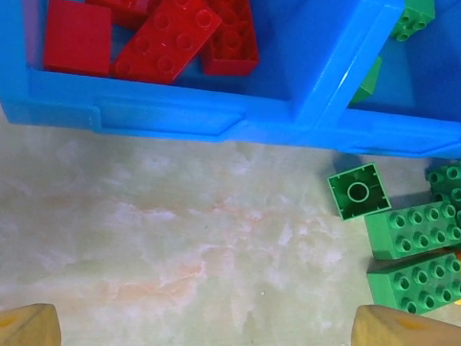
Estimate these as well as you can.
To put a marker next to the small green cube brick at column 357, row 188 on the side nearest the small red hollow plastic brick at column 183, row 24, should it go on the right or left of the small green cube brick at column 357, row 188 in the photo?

Left.

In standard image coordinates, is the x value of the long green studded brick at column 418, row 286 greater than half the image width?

Yes.

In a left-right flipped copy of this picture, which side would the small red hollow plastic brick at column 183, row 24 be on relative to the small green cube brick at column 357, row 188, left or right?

Right.

